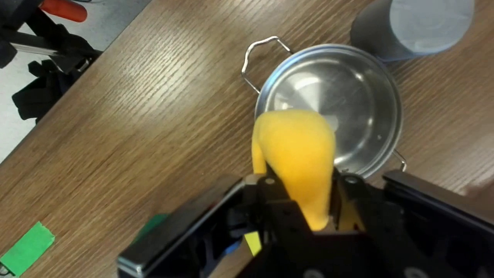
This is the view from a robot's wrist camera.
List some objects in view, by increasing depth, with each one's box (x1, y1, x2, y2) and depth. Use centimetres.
gray cylindrical container: [350, 0, 474, 61], 15.5 cm
stainless steel pot: [242, 36, 406, 178], 22.2 cm
green tape: [0, 222, 55, 276], 26.6 cm

